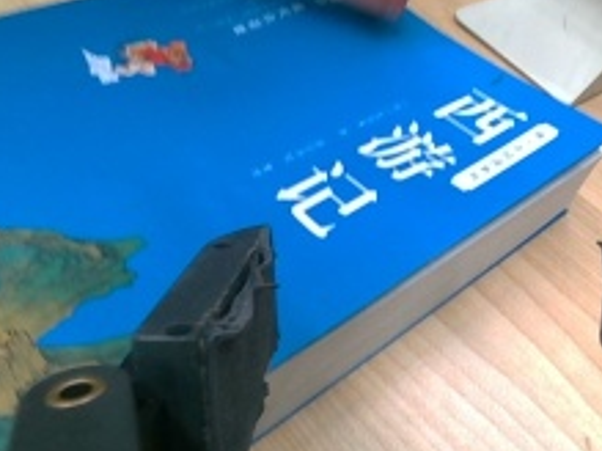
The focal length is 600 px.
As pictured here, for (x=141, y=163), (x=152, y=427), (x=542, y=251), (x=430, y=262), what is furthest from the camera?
(x=542, y=251)

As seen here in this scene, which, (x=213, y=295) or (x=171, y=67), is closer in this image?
(x=213, y=295)

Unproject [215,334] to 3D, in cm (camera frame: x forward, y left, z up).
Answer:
(7.1, 0.9, -1.2)

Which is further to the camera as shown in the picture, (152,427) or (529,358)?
(529,358)

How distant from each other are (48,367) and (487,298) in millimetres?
131

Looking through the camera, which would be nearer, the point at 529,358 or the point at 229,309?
the point at 229,309

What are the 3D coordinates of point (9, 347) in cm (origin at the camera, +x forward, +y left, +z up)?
(14.4, 6.4, -2.7)

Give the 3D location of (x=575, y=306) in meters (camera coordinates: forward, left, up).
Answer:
(0.195, -0.095, -0.028)

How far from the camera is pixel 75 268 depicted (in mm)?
158

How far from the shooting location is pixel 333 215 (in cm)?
17.0

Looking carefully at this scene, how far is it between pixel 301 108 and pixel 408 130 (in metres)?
0.036

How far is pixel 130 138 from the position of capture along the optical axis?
188 millimetres

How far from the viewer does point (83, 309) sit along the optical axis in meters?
0.151

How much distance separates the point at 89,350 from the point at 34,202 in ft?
0.162

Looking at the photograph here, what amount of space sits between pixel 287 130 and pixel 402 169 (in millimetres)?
39

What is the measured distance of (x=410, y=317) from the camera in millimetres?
181

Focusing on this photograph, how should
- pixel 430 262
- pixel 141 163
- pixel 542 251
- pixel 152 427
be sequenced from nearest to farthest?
1. pixel 152 427
2. pixel 430 262
3. pixel 141 163
4. pixel 542 251

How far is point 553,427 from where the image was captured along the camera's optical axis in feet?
0.554

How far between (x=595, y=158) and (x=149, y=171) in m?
0.143

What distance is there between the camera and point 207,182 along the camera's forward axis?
17.8 centimetres

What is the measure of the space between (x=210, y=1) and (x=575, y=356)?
188mm

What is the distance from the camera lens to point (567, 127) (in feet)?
0.624

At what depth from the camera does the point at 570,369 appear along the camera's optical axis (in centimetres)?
18.1
